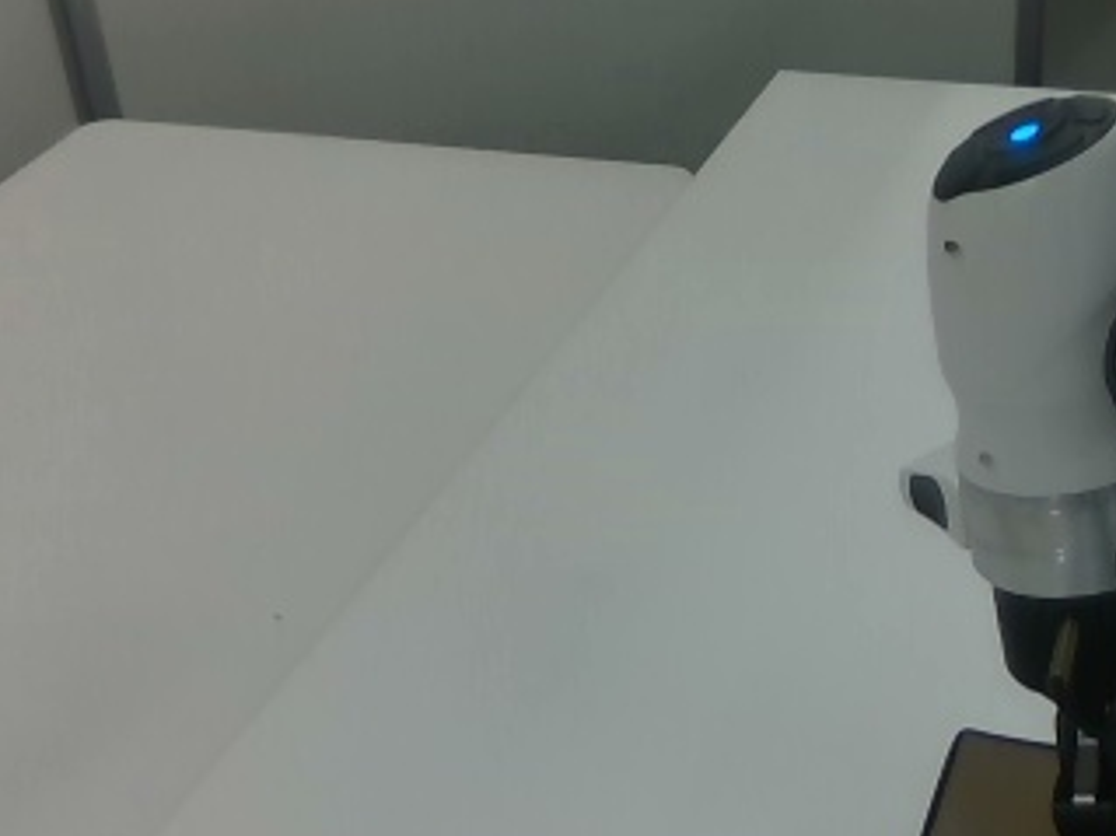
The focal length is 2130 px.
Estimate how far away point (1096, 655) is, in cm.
86.1
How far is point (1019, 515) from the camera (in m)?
0.83
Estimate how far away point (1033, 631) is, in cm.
86.7
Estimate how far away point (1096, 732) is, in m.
0.88
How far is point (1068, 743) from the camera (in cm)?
88.4
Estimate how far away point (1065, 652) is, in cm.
86.4
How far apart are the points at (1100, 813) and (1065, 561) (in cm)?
11.0
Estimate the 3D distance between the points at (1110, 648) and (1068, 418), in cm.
10.8
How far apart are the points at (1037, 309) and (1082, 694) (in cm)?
17.5
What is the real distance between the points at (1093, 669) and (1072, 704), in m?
0.02
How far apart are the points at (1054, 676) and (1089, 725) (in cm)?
2.7
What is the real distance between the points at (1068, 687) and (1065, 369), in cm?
14.8
